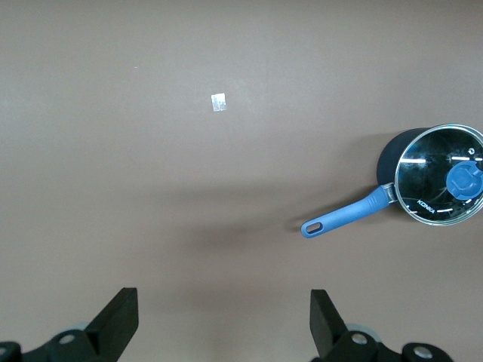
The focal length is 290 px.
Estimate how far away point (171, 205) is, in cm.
57.6
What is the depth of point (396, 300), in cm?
61.4
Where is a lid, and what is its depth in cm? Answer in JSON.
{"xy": [438, 184], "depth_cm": 49.4}
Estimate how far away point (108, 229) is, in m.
0.585
